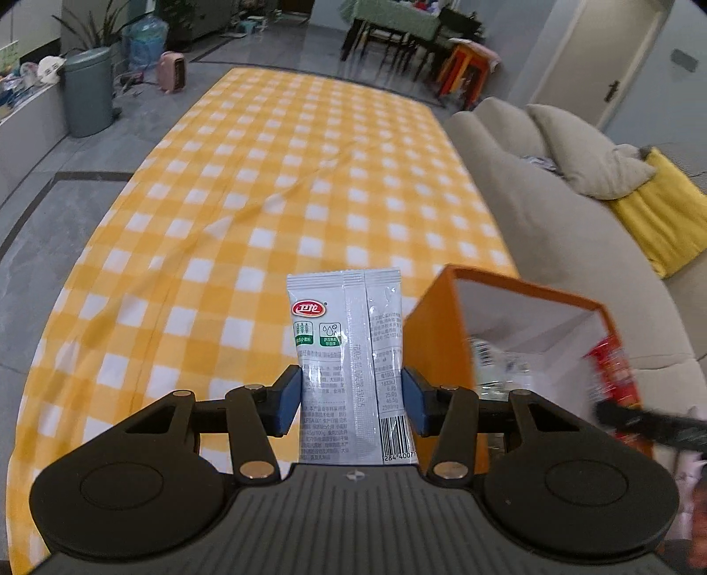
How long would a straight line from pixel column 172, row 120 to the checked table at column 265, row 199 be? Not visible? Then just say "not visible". About 1294 mm.
